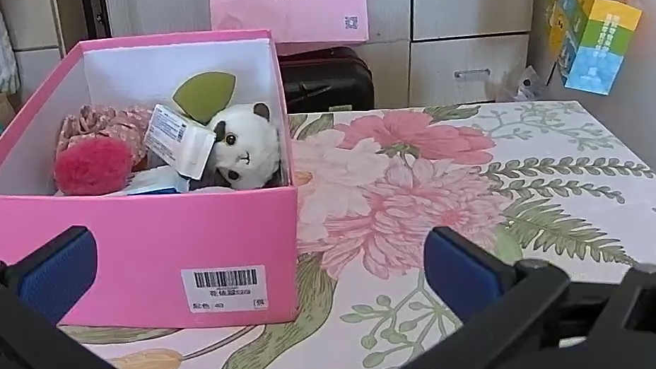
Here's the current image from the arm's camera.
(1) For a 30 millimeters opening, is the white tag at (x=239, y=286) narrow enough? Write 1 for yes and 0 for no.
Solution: 0
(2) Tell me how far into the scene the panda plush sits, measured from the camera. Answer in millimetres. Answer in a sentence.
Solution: Its depth is about 429 millimeters.
